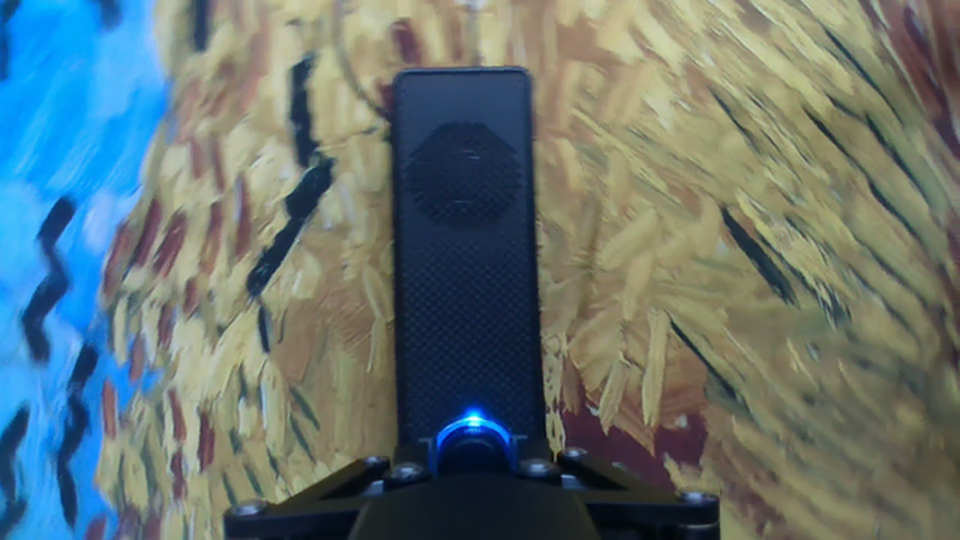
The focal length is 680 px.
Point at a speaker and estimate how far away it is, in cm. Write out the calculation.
Location: (461, 134)
Endpoints: (394, 257), (535, 251)
Span in pixels = √((535 − 394)² + (257 − 251)²) = 141 px
True span ≈ 5.5 cm
Distance = focal length × true span / span in pixels = 680 × 5.5 / 141 = 26.5 cm
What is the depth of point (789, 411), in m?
0.34
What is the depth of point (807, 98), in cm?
34.5
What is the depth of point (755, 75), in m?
0.34
